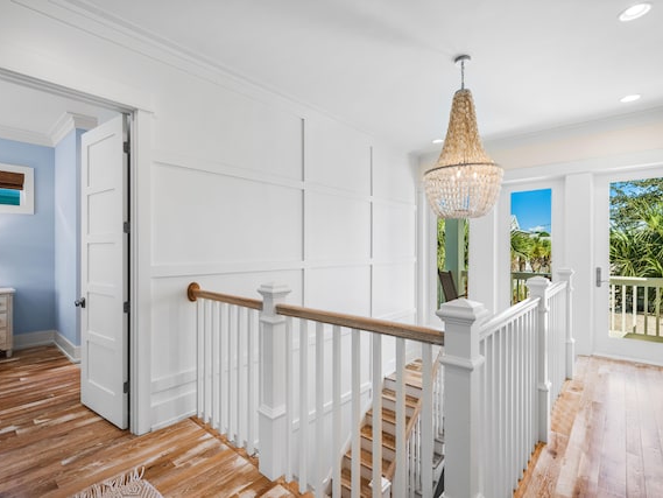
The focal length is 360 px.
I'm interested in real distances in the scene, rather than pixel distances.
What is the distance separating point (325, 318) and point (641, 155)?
12.7 feet

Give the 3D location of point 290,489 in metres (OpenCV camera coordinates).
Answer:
(-0.20, 1.20, 1.78)

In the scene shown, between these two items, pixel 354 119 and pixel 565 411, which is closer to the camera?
pixel 565 411

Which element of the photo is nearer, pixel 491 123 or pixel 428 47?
pixel 428 47

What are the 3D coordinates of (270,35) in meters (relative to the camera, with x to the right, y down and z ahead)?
(-0.39, -1.36, 2.28)

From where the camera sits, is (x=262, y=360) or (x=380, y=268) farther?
(x=380, y=268)

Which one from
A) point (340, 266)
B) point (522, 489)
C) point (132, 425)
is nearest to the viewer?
point (522, 489)

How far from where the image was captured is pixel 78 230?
12.1 feet

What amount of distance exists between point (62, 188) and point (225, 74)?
273 cm

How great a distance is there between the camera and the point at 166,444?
2.11 metres

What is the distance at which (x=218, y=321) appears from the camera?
8.01ft

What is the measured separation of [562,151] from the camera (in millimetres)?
3995

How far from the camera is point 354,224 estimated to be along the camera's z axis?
12.9 ft

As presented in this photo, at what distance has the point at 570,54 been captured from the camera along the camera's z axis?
2.50 metres

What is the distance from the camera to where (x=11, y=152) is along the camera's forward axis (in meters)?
3.99

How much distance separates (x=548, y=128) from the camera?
13.2 feet

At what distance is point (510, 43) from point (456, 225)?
3267mm

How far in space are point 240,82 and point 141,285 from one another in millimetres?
1698

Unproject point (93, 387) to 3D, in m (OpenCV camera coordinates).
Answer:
(-1.69, 0.98, 2.51)

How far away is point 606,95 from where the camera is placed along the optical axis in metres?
3.18

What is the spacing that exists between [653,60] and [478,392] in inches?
115

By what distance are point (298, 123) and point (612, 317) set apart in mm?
3865

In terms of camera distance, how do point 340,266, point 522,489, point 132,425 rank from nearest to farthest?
point 522,489 < point 132,425 < point 340,266
